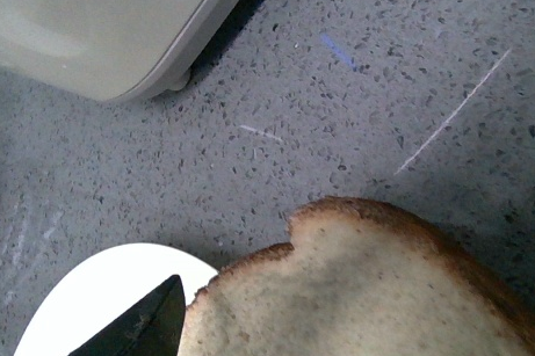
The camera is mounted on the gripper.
To center the bread on the tool axis, the gripper moves 0.1 inches left and 0.2 inches down.
